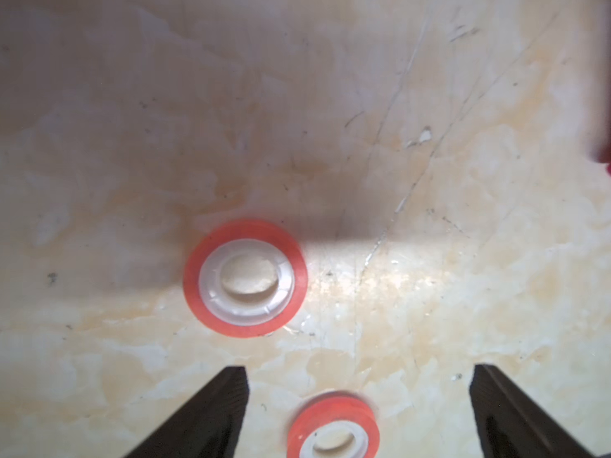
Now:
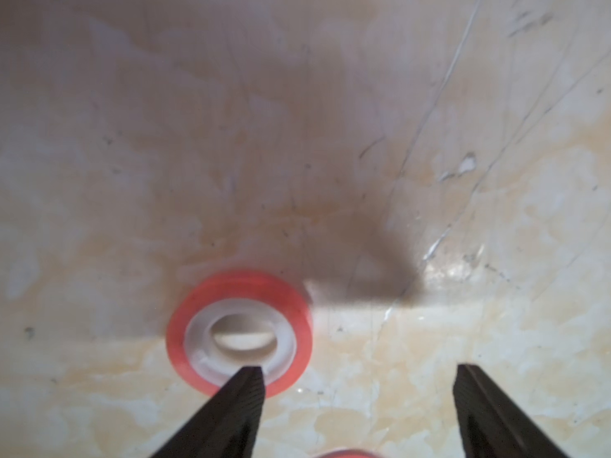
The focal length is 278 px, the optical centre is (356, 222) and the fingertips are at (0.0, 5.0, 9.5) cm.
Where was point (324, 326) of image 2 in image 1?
[316, 270]
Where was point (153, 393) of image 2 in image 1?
[162, 338]
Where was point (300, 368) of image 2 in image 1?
[297, 305]
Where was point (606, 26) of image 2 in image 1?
[515, 39]
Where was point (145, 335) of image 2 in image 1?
[160, 280]
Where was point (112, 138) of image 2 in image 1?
[147, 103]
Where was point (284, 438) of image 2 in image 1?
[279, 381]
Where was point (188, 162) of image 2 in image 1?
[208, 125]
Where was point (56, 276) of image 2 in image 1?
[84, 223]
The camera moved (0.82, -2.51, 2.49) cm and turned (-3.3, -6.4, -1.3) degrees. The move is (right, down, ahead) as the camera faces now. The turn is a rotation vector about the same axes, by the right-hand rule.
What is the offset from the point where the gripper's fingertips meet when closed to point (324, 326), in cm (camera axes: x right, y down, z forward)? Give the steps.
Match in image 1: (316, 270)
Lens distortion: small
Corrected for the turn = (316, 270) rotated by (3.3, 6.4, 1.3) degrees = (347, 253)
Disparity in y = 253 - 326 = -73 px
Pixels from centre = 253 - 222 = 31 px
Depth = (focal length · move down - pixels from centre · move ahead) / disparity = (278 · (-2.51) - 31 · 2.49) / (-73) = (-697.78 - 77.19) / (-73) = -774.97 / (-73) = 10.6 cm
Right of the camera ≈ -1.2 cm
Down from the camera ≈ 3.7 cm
Offset = (right, down, depth) - fingertips = (-1.2, 3.7, 10.6) - (0.0, 5.0, 9.5) = (-1.2, -1.3, 1.1) cm
Would closing now pinch that exact spot? no
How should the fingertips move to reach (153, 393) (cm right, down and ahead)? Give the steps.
Match in image 1: (162, 338)
Lens distortion: small
Corrected for the turn = (162, 338) rotated by (3.3, 6.4, 1.3) degrees = (206, 309)
Disparity in y = 309 - 393 = -84 px
Pixels from centre = 309 - 222 = 87 px
Depth = (focal length · move down - pixels from centre · move ahead) / disparity = (278 · (-2.51) - 87 · 2.49) / (-84) = (-697.78 - 216.63) / (-84) = -914.41 / (-84) = 10.9 cm
Right of the camera ≈ -8.0 cm
Down from the camera ≈ 6.3 cm
Offset = (right, down, depth) - fingertips = (-8.0, 6.3, 10.9) - (0.0, 5.0, 9.5) = (-8.0, 1.3, 1.4) cm
Would closing now pinch that exact spot? no
